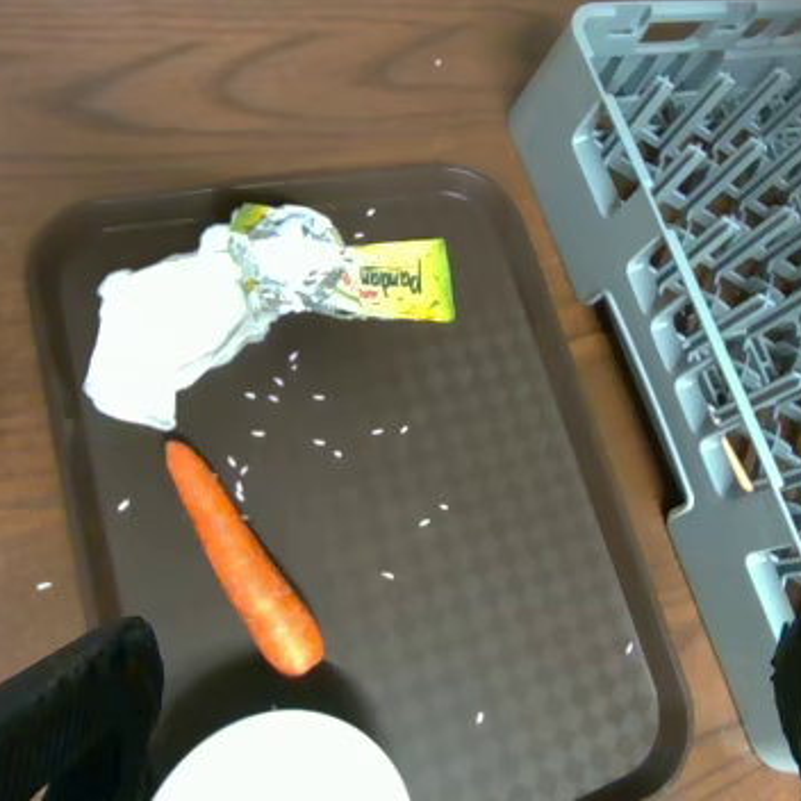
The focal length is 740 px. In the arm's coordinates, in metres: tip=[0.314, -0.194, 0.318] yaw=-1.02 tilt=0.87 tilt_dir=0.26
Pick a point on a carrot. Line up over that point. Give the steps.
Carrot: pixel (271, 608)
Where the gripper would land: (261, 668)
Offset right in the picture ≈ 0.000 m
Offset up in the picture ≈ 0.028 m
Picture right, in the arm's axes = (cos(yaw), sin(yaw)) = (cos(-1.02), sin(-1.02)) = (0.523, -0.852)
Picture up, in the arm's axes = (-sin(yaw), cos(yaw)) = (0.852, 0.523)
Move = offset right × picture right + offset up × picture up = 0.000 × (0.523, -0.852) + 0.028 × (0.852, 0.523) = (0.024, 0.015) m
Target = tip + move = (0.314, -0.194) + (0.024, 0.015) = (0.338, -0.179) m
Distance to move = √(0.024² + 0.015²) = 0.028 m
Lined up to begin with (within 0.02 m)? 0.028 ≥ 0.02, so no
